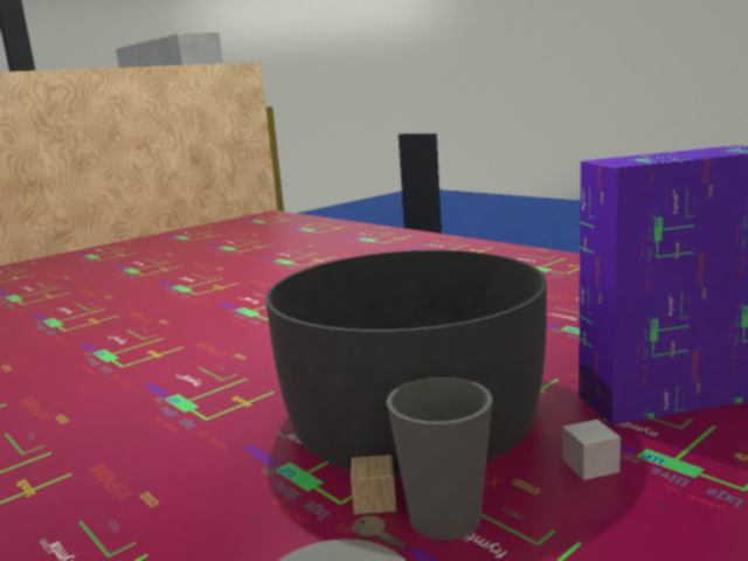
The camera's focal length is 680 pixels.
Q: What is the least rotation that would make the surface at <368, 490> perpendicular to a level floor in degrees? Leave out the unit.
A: 0
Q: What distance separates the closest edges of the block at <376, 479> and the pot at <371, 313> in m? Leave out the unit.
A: 0.012
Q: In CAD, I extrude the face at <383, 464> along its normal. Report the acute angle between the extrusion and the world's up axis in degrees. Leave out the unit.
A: 1
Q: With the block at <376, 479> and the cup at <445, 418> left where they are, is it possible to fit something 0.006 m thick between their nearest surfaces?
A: Yes
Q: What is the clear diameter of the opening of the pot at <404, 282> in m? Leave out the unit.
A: 0.238
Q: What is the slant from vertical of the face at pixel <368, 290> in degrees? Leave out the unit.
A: 2
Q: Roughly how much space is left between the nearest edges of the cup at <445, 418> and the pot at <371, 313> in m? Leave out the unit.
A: 0.010
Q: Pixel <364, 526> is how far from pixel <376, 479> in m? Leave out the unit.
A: 0.032
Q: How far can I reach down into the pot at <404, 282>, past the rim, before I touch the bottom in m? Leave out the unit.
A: 0.117
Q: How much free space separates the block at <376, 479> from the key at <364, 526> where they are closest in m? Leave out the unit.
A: 0.006
